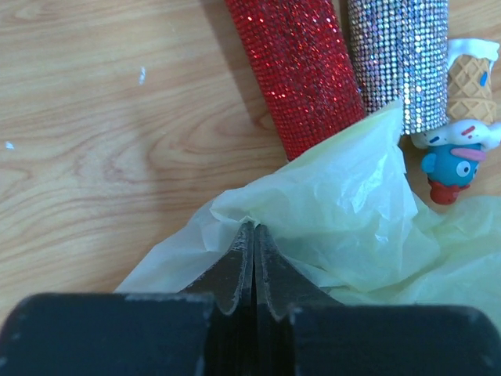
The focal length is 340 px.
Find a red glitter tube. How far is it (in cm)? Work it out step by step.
Position in the image: (289, 30)
Edge pixels: (257, 80), (345, 45)
Apparent size = sqrt((345 - 257)**2 + (80 - 45)**2) = 95 px
True size ~ 3.7 cm
Depth = focal length * true size / apparent size = 340 * 3.7 / 95 = 13.2 cm
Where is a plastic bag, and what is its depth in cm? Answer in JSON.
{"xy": [487, 256], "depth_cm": 16.7}
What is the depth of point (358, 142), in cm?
13.4
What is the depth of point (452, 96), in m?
0.159
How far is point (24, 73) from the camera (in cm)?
13.9
